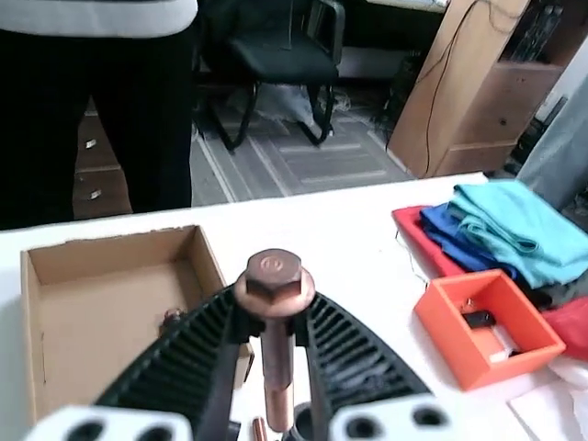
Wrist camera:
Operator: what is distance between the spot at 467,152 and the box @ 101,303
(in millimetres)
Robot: It's about 1711 millimetres.
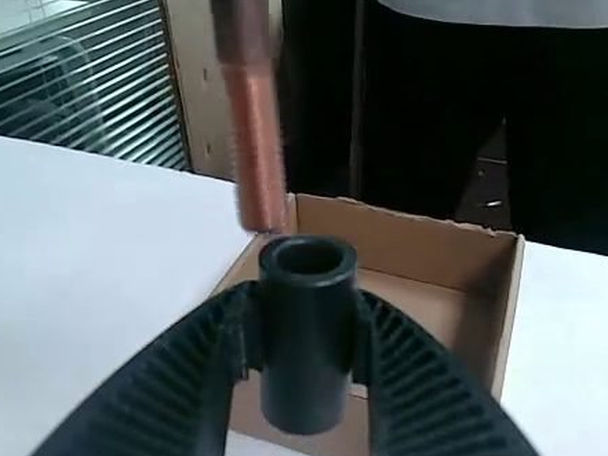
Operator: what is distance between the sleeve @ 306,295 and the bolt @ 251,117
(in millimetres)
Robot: It's about 37 millimetres.
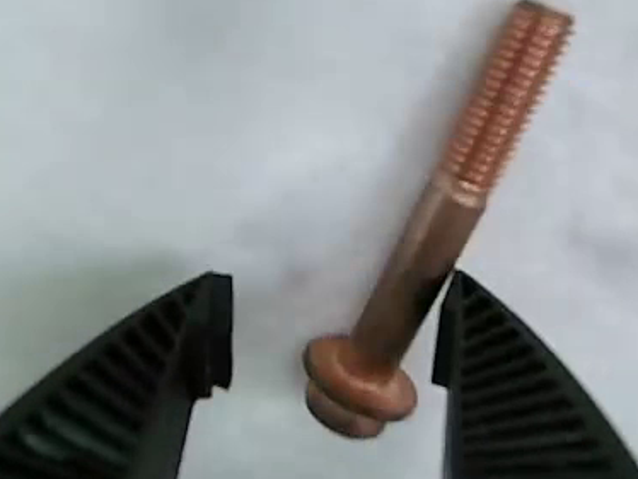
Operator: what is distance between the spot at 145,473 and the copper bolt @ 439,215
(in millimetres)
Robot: It's about 61 millimetres.
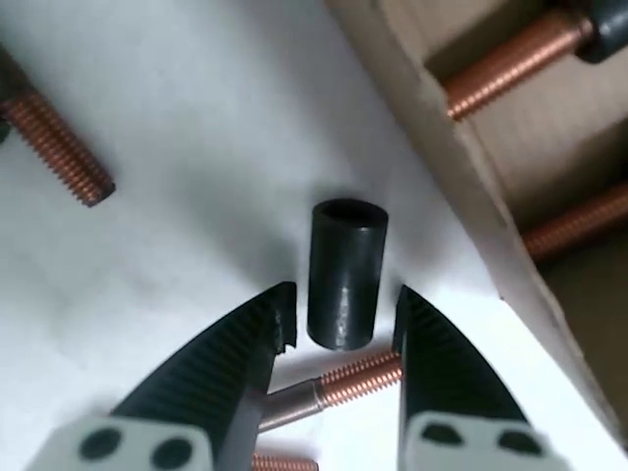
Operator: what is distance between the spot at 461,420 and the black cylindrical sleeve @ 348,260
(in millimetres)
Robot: It's about 39 millimetres.
